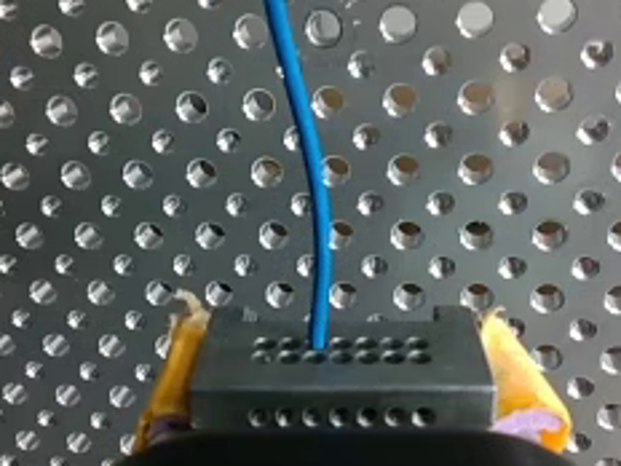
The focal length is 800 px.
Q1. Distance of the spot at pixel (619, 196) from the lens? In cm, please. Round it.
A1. 22

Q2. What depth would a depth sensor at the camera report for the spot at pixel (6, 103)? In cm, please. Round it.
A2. 24

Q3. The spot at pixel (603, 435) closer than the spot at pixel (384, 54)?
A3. No

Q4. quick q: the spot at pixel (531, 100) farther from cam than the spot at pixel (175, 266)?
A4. No

